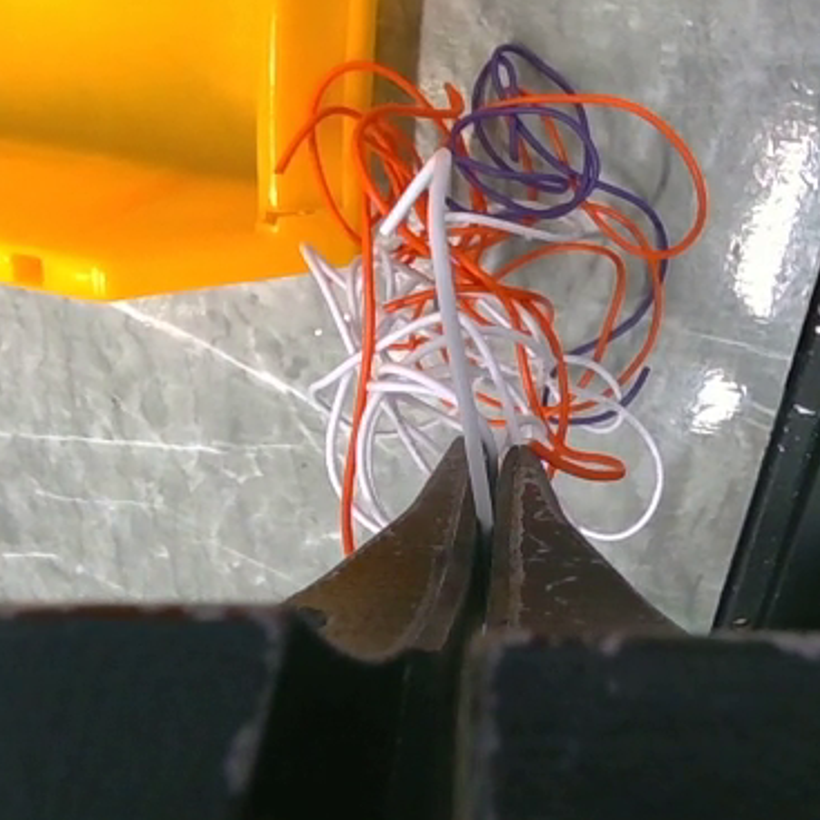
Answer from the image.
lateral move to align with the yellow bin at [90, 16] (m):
0.118 to the left
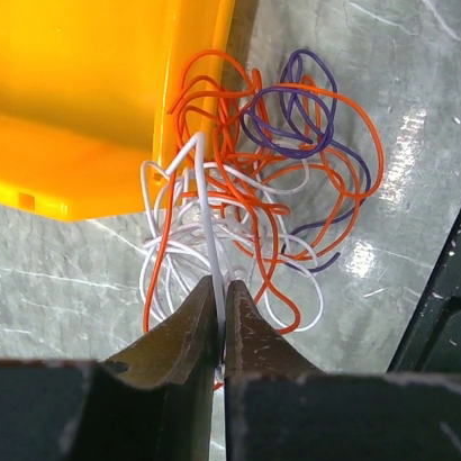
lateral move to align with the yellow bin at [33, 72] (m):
0.104 to the left
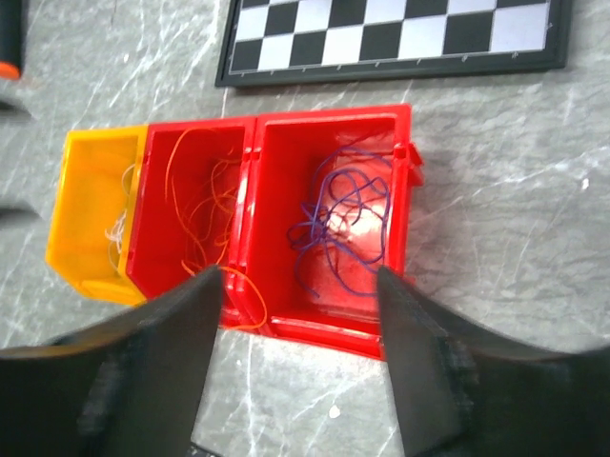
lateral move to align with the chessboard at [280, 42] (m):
0.029 to the left
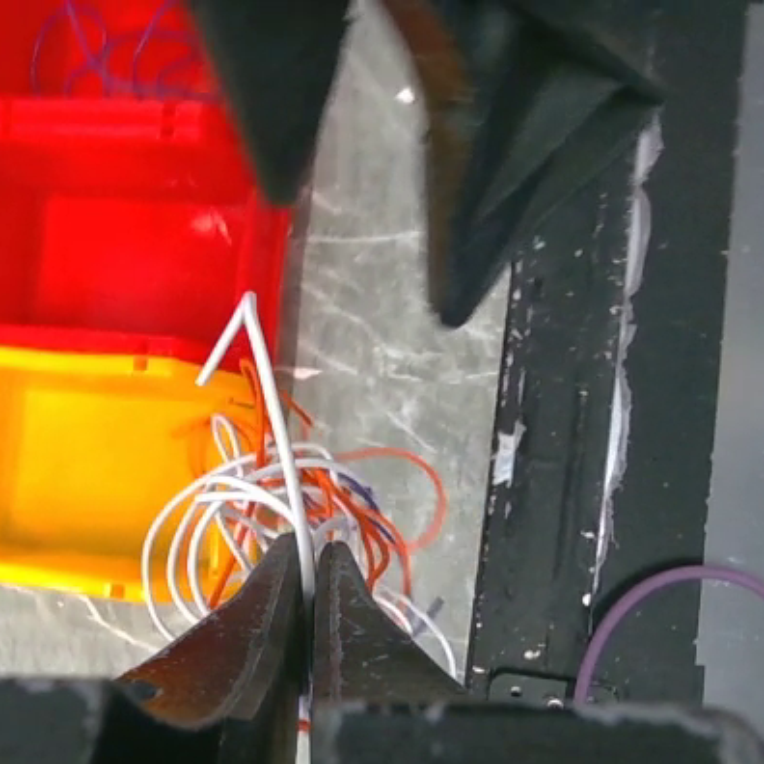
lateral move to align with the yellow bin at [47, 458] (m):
0.180 to the left
